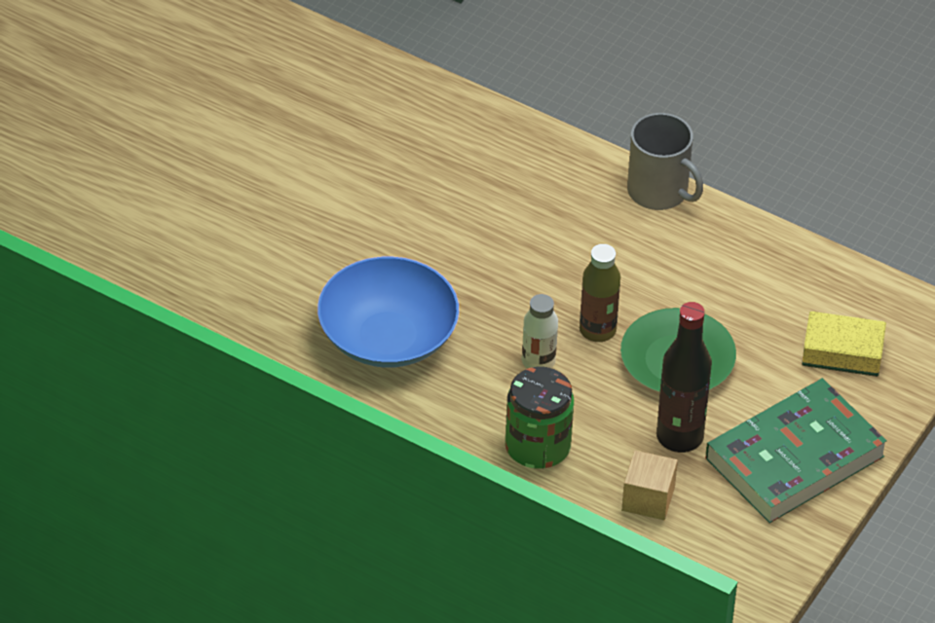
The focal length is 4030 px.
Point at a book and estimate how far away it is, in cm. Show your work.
Position in the image: (796, 450)
Edge pixels: (733, 486), (858, 413)
Span in pixels = √((858 − 733)² + (486 − 413)²) = 145 px
Actual span ≈ 18.9 cm
Distance = focal length × actual span / span in pixels = 4030 × 18.9 / 145 = 525.3 cm
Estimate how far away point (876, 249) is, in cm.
649.1
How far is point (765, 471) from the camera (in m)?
4.94
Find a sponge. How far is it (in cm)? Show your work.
Position in the image: (843, 344)
Edge pixels: (806, 338), (881, 349)
Span in pixels = √((881 − 806)² + (349 − 338)²) = 76 px
Actual span ≈ 9.5 cm
Distance = focal length × actual span / span in pixels = 4030 × 9.5 / 76 = 503.8 cm
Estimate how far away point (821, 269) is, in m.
5.21
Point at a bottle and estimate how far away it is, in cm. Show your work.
Position in the image: (685, 384)
Edge pixels: (661, 374), (709, 379)
Span in pixels = √((709 − 661)² + (379 − 374)²) = 48 px
Actual span ≈ 5.9 cm
Distance = focal length × actual span / span in pixels = 4030 × 5.9 / 48 = 495.4 cm
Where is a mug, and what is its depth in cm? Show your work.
Position in the image: (661, 163)
Edge pixels: (665, 113), (665, 209)
Span in pixels = 209 − 113 = 96 px
Actual span ≈ 12.6 cm
Distance = focal length × actual span / span in pixels = 4030 × 12.6 / 96 = 528.9 cm
